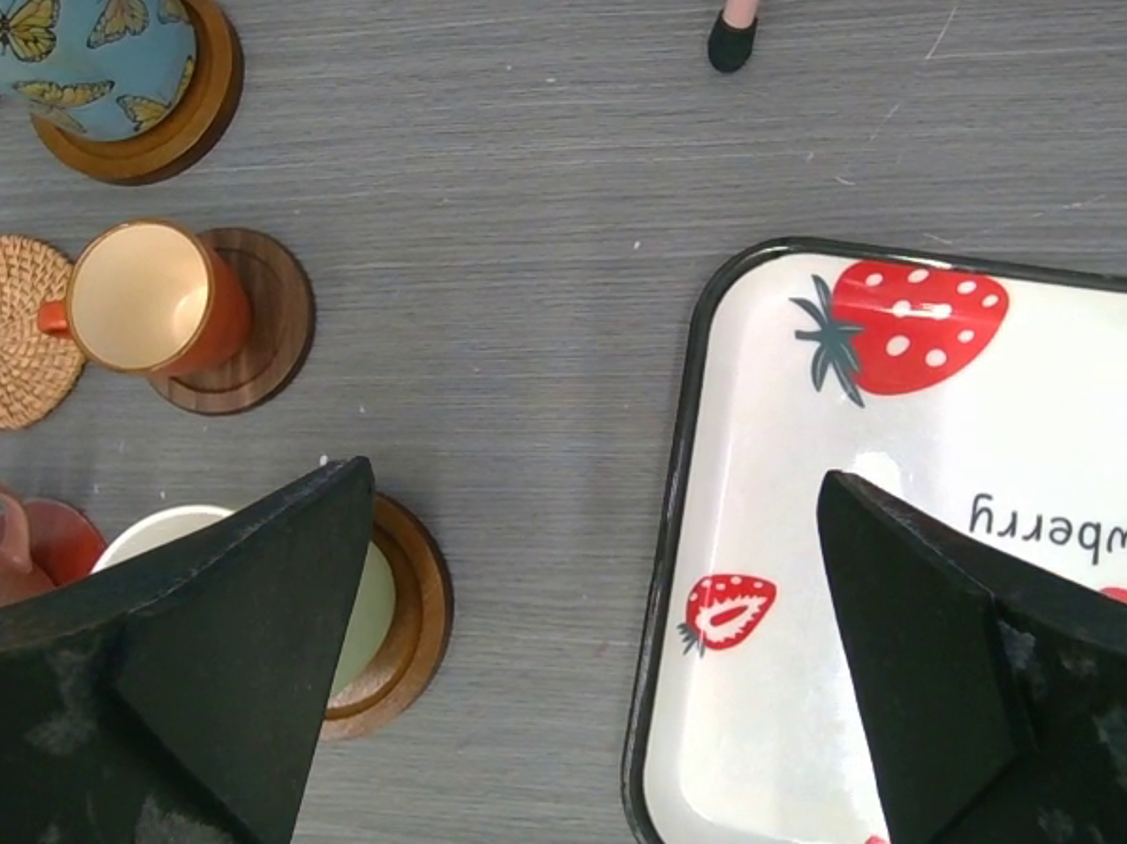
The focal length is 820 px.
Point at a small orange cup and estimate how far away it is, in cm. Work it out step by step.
Pixel: (151, 311)
Edge pixels: (115, 370), (196, 236)
Size in the image = √((196 - 115)² + (370 - 236)²) = 157 px
True size ≈ 6.2 cm
Distance from the camera = focal length · true size / size in the image = 820 · 6.2 / 157 = 32.4 cm
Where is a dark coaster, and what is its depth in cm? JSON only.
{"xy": [236, 387], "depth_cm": 37.5}
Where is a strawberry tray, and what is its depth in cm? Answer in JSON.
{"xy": [1095, 415], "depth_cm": 33.3}
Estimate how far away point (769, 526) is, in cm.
34.2
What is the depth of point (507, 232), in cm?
37.7
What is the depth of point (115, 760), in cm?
7.4
